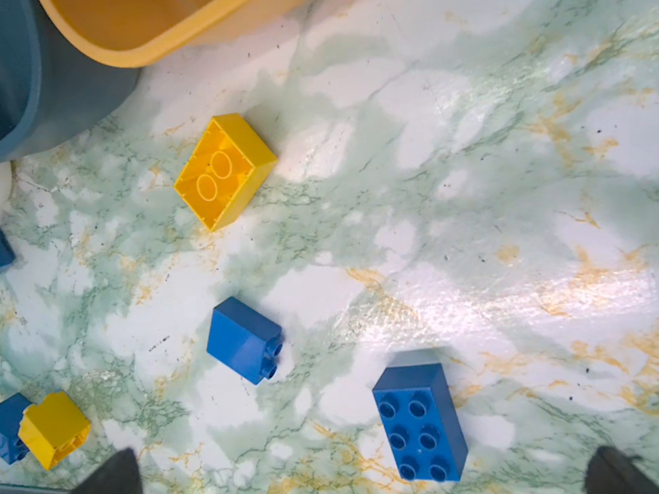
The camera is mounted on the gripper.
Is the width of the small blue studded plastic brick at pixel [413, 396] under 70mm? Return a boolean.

True

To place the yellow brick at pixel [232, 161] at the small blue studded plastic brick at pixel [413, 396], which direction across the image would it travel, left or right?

Right.

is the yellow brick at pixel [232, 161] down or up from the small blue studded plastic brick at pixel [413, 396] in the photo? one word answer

Up.

